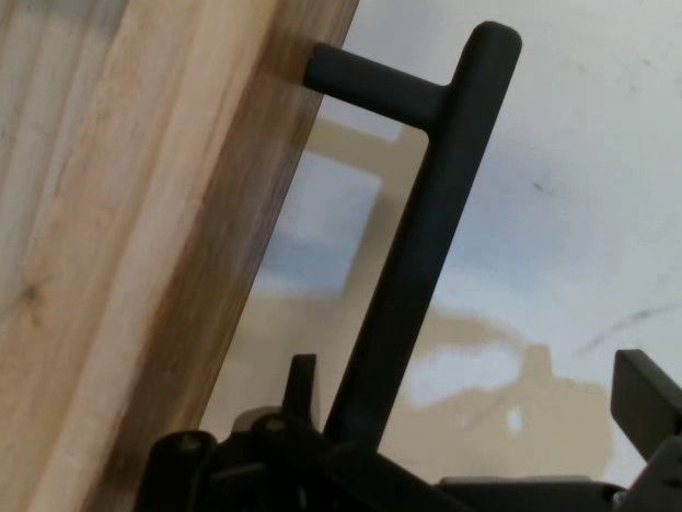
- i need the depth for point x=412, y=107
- around 16.4 cm
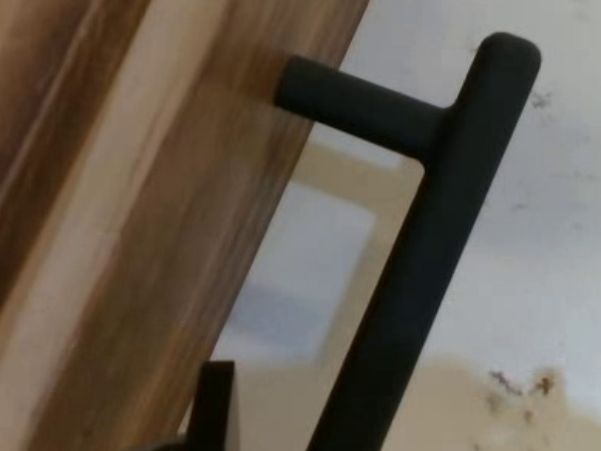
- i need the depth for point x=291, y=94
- around 22.8 cm
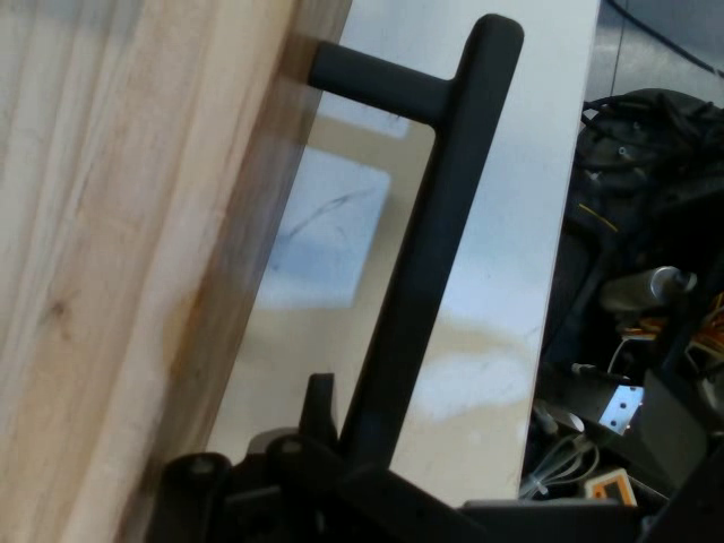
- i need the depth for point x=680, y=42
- around 138.0 cm
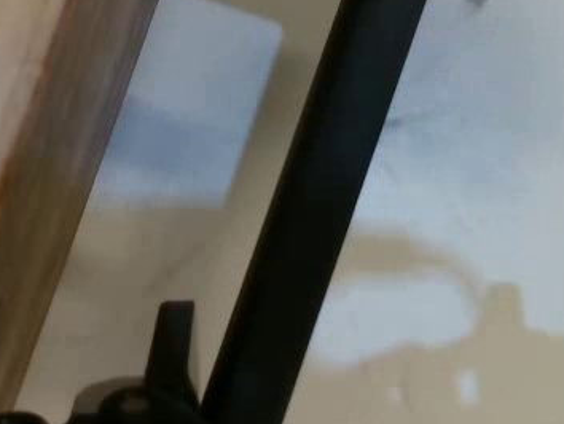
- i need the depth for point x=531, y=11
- around 26.0 cm
